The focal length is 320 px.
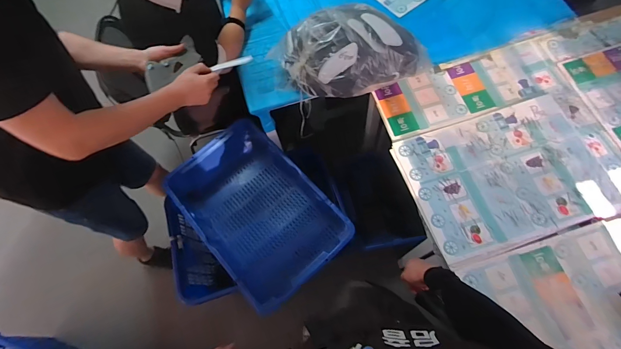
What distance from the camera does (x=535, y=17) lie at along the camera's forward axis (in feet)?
4.004

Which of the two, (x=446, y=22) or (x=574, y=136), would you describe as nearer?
(x=574, y=136)

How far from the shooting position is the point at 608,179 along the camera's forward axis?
97.0 cm

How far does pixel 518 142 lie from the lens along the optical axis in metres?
1.031

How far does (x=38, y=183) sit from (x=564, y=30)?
5.818ft

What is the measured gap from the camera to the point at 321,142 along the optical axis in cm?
170.9

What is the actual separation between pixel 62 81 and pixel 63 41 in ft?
0.427

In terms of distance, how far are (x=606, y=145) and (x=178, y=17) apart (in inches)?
58.02

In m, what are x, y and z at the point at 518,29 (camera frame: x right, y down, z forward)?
(0.773, -0.540, 1.204)

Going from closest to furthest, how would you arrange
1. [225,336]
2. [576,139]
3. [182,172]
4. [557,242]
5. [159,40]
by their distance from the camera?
[557,242] < [576,139] < [159,40] < [182,172] < [225,336]

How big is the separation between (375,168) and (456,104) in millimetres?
614

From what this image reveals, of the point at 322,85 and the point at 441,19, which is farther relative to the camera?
the point at 441,19

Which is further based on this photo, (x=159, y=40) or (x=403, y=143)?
(x=159, y=40)

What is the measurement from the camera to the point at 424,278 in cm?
72.7

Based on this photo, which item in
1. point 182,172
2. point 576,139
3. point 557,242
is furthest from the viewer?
point 182,172

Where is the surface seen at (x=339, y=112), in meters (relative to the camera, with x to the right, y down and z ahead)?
(0.147, -0.312, 1.636)

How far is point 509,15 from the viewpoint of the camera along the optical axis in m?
1.220

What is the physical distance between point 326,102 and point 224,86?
53.1 centimetres

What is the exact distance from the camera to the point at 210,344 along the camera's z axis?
1470 millimetres

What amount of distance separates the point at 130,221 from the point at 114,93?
1.571ft

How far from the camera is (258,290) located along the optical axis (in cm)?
124.0

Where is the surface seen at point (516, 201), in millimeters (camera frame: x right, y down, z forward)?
(609, 79, 958)

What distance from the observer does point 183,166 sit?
1327 mm
